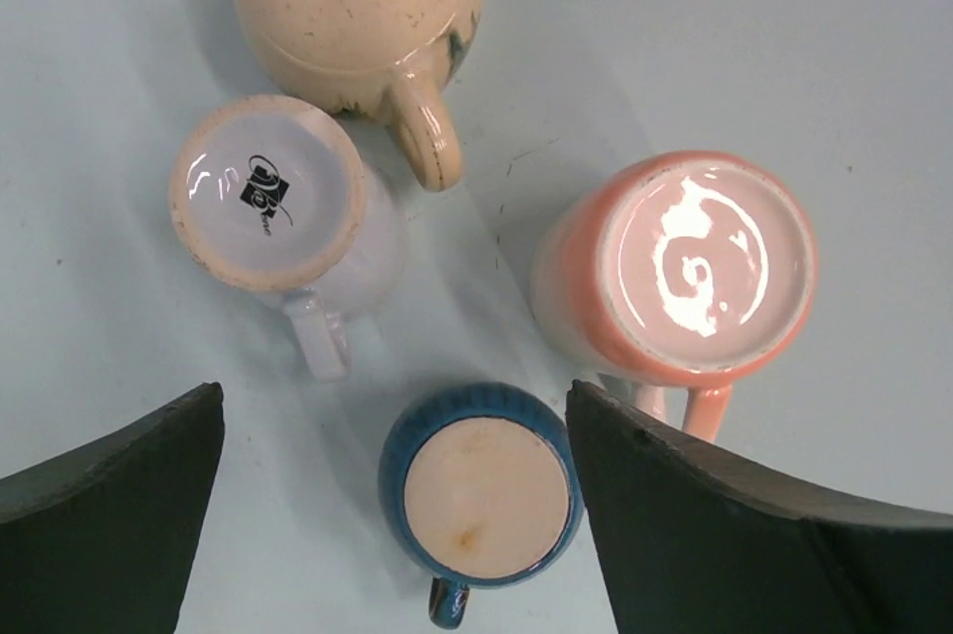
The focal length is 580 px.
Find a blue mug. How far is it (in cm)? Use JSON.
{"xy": [479, 489], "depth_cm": 22.0}
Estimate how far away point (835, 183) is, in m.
0.275
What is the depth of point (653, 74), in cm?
27.9
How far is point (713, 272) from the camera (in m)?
0.194
